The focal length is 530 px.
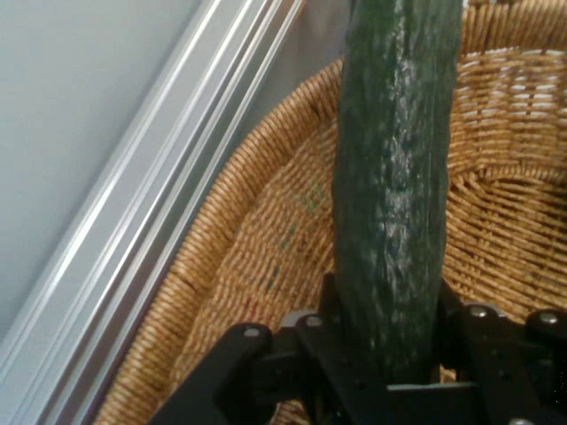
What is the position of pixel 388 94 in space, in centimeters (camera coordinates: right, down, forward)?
(2.7, -3.1, 13.9)

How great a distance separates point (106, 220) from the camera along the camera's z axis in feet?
1.054

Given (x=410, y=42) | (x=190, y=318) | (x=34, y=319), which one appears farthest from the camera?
(x=34, y=319)

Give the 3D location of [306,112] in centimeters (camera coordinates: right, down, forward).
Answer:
(1.0, -4.6, 24.4)

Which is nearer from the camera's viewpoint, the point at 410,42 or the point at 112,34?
the point at 410,42

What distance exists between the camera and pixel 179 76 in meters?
0.350

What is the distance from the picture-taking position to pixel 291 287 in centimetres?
25.6

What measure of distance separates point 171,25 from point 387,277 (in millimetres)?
287

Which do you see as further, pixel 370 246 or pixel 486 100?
pixel 486 100

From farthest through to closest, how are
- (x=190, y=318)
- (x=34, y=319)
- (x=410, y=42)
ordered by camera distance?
1. (x=34, y=319)
2. (x=190, y=318)
3. (x=410, y=42)

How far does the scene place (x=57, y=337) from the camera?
0.299m

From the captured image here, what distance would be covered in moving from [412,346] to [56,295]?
0.769 feet

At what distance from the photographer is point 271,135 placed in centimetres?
24.4

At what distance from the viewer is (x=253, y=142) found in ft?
0.794

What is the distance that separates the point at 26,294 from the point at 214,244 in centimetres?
14.9

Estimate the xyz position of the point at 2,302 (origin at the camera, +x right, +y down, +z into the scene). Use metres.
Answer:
(-0.163, 0.052, 0.312)

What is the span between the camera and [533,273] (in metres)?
0.241

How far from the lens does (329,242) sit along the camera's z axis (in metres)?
0.262

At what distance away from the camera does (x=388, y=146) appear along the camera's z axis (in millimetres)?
140

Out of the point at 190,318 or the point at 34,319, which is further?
the point at 34,319

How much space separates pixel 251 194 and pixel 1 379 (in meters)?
0.179

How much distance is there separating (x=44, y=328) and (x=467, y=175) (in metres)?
0.242

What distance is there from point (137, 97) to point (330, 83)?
0.537 ft
